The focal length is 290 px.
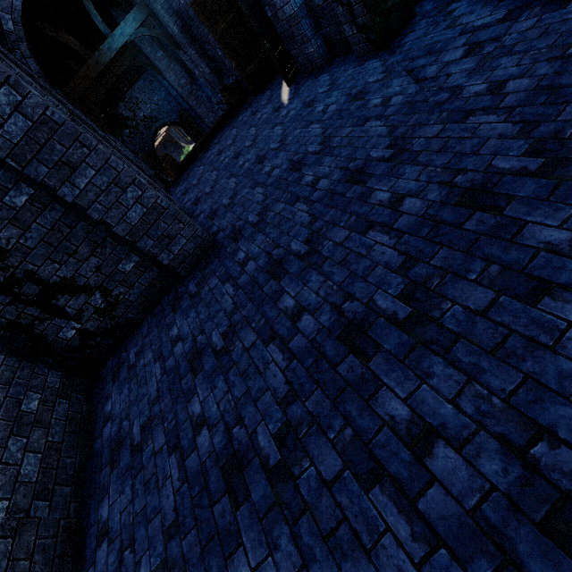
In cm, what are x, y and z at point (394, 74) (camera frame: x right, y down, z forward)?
(163, -317, 429)

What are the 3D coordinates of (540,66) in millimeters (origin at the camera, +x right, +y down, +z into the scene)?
(2353, -2030, 2646)

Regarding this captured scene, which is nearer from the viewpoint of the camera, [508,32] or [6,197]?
[508,32]

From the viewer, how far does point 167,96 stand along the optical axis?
18422 millimetres

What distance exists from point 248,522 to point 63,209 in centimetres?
446

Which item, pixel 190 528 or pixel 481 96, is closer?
pixel 190 528

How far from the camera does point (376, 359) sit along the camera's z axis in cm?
212

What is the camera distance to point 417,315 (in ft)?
6.91

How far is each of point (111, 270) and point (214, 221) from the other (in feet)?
6.62

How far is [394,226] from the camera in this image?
2703mm

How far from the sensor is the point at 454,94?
3.19m

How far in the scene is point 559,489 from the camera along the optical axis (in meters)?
1.28

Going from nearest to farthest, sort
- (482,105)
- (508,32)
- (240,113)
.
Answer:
(482,105) → (508,32) → (240,113)

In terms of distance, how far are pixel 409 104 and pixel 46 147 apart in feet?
14.9

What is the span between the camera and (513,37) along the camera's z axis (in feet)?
10.1

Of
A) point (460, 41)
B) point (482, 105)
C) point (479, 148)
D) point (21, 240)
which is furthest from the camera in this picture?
point (21, 240)

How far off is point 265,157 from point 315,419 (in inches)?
201

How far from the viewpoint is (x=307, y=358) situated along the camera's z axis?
8.25 feet

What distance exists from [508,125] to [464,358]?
2171mm

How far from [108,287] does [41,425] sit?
2.08 metres

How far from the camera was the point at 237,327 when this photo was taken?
3367mm

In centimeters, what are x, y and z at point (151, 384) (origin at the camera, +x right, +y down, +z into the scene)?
(-182, 133, 386)

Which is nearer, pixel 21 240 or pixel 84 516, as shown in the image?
pixel 84 516
